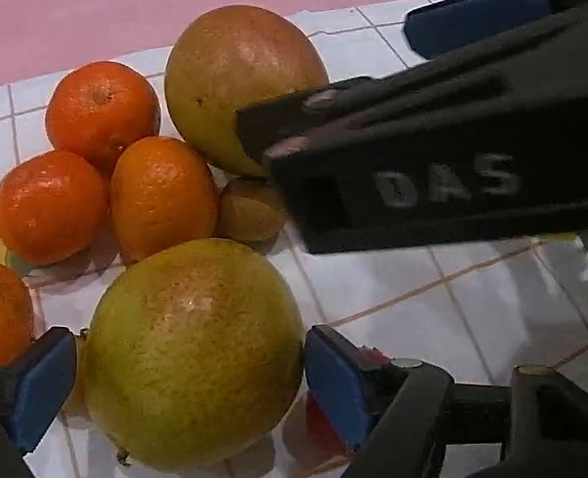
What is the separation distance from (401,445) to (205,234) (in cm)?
13.5

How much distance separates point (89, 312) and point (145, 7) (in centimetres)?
18.8

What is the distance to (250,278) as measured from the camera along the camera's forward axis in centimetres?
14.6

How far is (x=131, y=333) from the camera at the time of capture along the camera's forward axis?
0.140 metres

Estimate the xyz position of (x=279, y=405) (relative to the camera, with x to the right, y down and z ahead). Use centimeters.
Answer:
(-0.3, 4.3, 14.8)

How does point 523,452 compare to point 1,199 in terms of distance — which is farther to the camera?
point 1,199

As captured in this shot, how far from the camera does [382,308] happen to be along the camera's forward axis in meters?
0.212

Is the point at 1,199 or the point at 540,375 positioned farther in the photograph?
the point at 1,199

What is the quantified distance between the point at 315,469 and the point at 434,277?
85mm

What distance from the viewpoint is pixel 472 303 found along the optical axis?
215 mm

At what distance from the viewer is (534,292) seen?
220mm

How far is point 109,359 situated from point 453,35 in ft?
0.454

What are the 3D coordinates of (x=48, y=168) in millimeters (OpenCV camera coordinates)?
(-84, -24, 189)

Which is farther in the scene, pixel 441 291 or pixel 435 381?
pixel 441 291

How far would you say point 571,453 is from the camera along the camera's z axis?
0.236ft

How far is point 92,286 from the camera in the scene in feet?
0.681

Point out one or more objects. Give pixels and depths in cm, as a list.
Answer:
- small brown kiwi [249, 208]: 21.0 cm

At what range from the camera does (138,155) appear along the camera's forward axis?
7.68 inches
